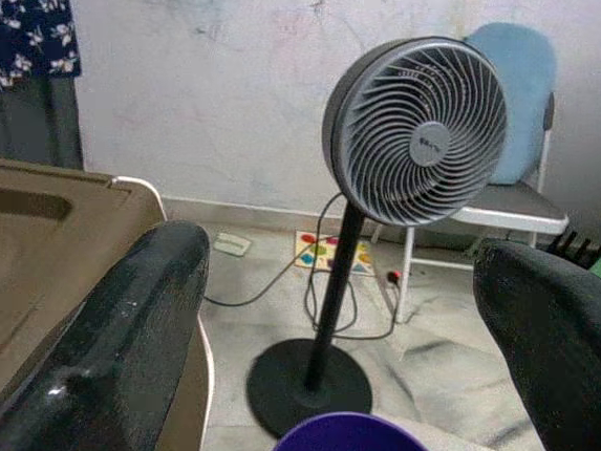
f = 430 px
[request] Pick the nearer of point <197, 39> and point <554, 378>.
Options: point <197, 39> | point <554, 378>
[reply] point <554, 378>
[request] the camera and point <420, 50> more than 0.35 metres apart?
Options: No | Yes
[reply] Yes
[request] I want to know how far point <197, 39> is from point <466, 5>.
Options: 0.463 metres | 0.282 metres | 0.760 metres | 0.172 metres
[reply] 0.760 metres
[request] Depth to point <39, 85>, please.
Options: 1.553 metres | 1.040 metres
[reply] 1.040 metres
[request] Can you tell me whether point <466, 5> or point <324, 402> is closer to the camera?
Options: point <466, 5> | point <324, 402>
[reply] point <324, 402>
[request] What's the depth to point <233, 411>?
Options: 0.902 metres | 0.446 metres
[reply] 0.902 metres
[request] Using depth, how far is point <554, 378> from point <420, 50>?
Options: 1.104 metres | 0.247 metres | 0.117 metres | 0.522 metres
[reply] 0.522 metres
